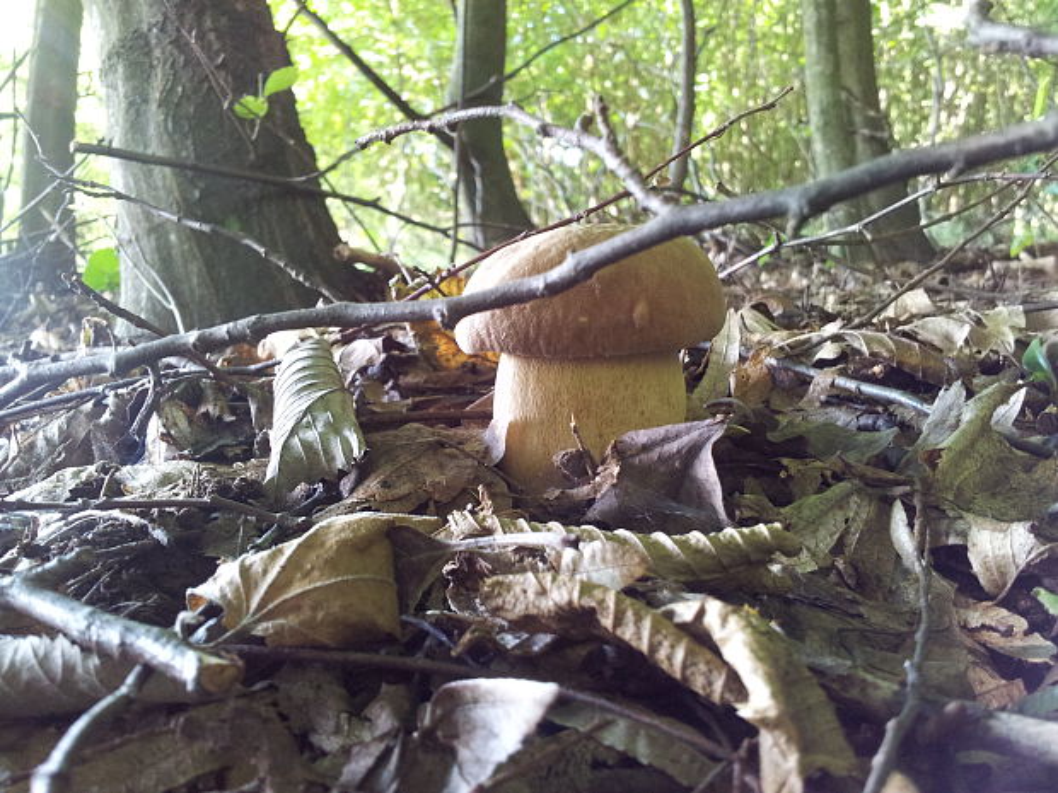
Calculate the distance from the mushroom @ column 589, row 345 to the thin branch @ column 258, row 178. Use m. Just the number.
0.227
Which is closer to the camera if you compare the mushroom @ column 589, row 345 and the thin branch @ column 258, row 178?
mushroom
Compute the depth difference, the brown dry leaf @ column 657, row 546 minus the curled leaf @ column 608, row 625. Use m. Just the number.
0.032
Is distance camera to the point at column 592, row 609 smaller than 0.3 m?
Yes.
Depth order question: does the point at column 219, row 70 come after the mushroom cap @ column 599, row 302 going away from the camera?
Yes.
